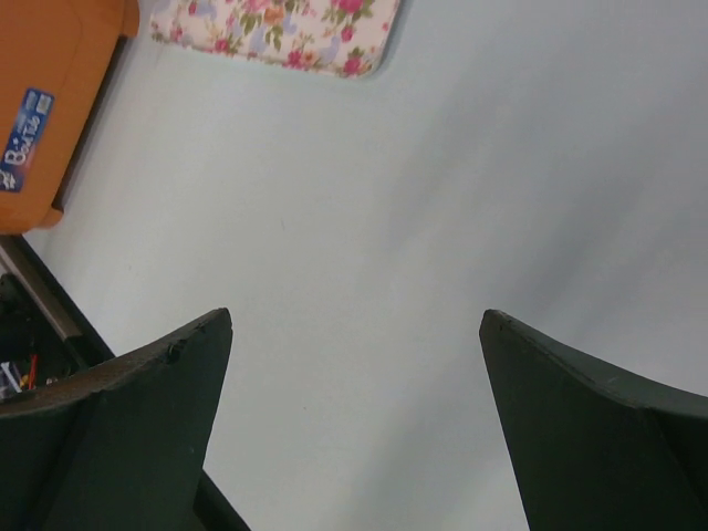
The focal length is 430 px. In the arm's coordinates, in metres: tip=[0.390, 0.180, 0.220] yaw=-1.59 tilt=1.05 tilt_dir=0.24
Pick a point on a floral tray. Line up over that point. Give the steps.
Floral tray: pixel (278, 27)
Spot straight below the gripper: (466, 314)
Gap right in the picture ≈ -0.169 m
Gap up in the picture ≈ 0.278 m
Picture right, in the arm's axes = (cos(yaw), sin(yaw)) = (cos(-1.59), sin(-1.59)) = (-0.019, -1.000)
Picture up, in the arm's axes = (-sin(yaw), cos(yaw)) = (1.000, -0.019)
Move = gap right × picture right + gap up × picture up = -0.169 × (-0.019, -1.000) + 0.278 × (1.000, -0.019) = (0.281, 0.164) m
Target = tip + move = (0.390, 0.180) + (0.281, 0.164) = (0.671, 0.344) m
Length of the move = √(0.281² + 0.164²) = 0.325 m
Already lined up (within 0.02 m)? 0.325 ≥ 0.02, so no
